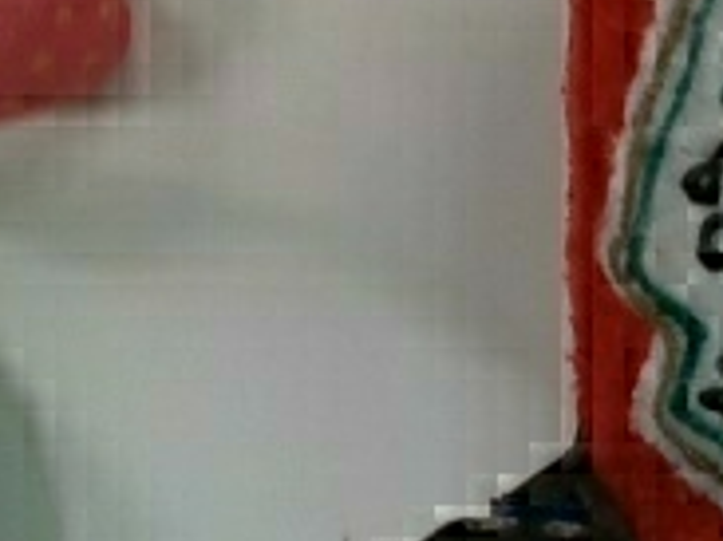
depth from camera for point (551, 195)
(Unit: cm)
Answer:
Approximately 21.2 centimeters.
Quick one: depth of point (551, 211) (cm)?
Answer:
Approximately 21.1 centimeters.
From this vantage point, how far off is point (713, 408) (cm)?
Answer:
Approximately 12.0 centimeters.
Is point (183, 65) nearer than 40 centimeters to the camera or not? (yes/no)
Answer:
Yes.
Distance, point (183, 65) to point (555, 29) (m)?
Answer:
Approximately 0.066 meters.
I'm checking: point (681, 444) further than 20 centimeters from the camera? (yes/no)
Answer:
No.
